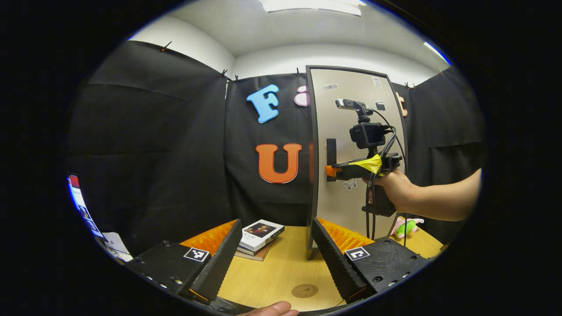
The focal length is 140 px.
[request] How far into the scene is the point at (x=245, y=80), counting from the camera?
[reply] About 99.1 centimetres
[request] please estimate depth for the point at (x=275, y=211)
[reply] About 88.5 centimetres
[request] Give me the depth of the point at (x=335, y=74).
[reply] About 40.9 centimetres
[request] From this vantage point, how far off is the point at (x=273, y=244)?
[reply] About 60.9 centimetres
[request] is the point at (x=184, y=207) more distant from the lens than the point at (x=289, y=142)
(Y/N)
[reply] N
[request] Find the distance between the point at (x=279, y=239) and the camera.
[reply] About 66.2 centimetres
